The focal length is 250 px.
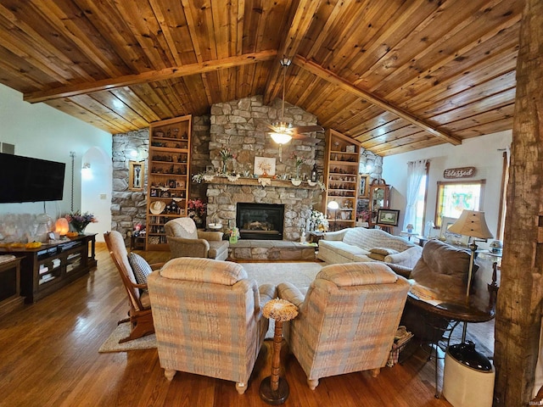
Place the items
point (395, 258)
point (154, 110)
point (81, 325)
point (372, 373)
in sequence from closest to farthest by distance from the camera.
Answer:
point (372, 373), point (81, 325), point (395, 258), point (154, 110)

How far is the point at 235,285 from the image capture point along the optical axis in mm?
1571

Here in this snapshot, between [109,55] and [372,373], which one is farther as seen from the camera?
[109,55]

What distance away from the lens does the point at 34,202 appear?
3.79 meters

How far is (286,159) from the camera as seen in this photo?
20.6 ft

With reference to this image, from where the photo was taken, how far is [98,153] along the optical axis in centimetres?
561

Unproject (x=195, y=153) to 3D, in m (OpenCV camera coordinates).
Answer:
(-1.92, -1.26, 6.34)

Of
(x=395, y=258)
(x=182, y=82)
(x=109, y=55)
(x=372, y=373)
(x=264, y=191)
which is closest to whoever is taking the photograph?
(x=372, y=373)

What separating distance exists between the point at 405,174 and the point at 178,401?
6.48 meters

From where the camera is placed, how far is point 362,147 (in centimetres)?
704

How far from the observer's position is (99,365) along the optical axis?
202 cm

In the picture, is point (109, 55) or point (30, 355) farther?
point (109, 55)

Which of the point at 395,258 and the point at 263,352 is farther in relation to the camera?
the point at 395,258

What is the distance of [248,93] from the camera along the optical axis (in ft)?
19.2

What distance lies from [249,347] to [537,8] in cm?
291

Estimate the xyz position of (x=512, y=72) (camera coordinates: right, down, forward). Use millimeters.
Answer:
(2897, -1573, 3006)

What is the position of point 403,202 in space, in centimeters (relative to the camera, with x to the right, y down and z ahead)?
(333, -3, 631)

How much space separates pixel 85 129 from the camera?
5.02m

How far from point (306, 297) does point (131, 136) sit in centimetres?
616

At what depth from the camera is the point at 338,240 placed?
18.5 ft

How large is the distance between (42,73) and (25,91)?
2.12 feet

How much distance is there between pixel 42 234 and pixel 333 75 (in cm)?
498

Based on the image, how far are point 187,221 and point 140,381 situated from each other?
10.7 feet
